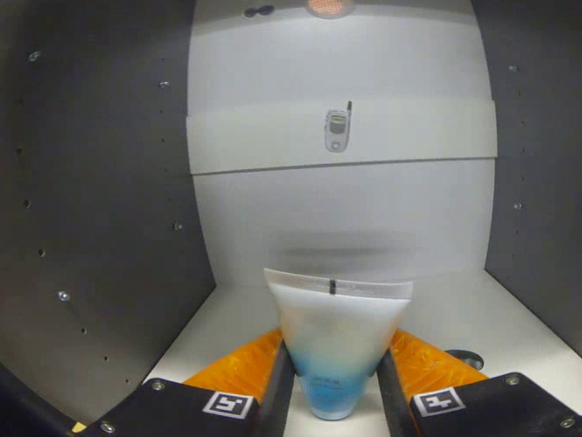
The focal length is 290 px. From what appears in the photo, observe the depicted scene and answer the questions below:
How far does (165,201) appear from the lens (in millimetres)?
266

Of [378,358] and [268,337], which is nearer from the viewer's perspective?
[378,358]

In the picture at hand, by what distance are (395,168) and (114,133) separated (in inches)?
10.56

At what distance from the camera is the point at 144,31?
187 millimetres

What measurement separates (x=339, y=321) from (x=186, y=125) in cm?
29.6

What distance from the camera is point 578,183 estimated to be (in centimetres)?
13.0

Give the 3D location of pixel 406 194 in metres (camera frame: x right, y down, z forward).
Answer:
(0.121, -0.028, 0.283)

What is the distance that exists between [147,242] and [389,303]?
0.219m

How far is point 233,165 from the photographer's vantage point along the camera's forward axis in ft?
0.990

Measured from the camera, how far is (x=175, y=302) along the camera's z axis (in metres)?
0.264

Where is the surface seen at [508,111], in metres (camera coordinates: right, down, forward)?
(0.221, -0.127, 0.213)

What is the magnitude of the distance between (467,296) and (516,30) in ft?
1.073

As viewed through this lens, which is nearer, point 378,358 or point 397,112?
point 378,358

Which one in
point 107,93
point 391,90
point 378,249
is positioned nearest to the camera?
point 107,93

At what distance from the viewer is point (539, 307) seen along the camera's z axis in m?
0.179

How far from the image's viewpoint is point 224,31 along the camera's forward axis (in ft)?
0.889

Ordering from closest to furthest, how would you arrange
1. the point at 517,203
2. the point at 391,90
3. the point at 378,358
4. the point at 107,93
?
the point at 378,358, the point at 107,93, the point at 517,203, the point at 391,90

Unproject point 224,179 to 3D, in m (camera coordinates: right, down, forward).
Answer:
(-0.075, -0.048, 0.308)

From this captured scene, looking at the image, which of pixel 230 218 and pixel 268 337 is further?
pixel 230 218

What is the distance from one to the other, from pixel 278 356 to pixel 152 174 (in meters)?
0.214

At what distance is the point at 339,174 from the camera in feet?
0.947

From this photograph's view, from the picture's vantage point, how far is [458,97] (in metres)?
0.247

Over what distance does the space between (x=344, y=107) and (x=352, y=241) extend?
16.5 centimetres
